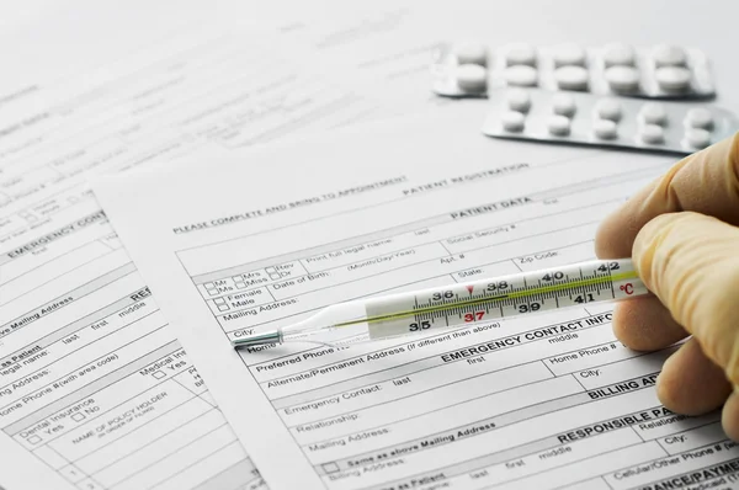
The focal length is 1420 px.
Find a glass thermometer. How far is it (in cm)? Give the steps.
Pixel: (464, 303)
Opposite edges: (235, 340), (638, 277)
Size in pixels = √((638 - 235)² + (340 - 277)²) = 408 px
Actual size ≈ 10.3 cm
Distance = focal length × actual size / size in pixels = 1420 × 10.3 / 408 = 35.8 cm
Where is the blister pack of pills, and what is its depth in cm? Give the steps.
Pixel: (572, 69)
Opposite edges: (431, 67), (710, 72)
Size in pixels = √((710 - 431)² + (72 - 67)²) = 279 px
Actual size ≈ 9.2 cm
Distance = focal length × actual size / size in pixels = 1420 × 9.2 / 279 = 46.8 cm
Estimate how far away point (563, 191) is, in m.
0.42
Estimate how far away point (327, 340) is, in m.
0.36
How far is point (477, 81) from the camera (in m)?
0.47
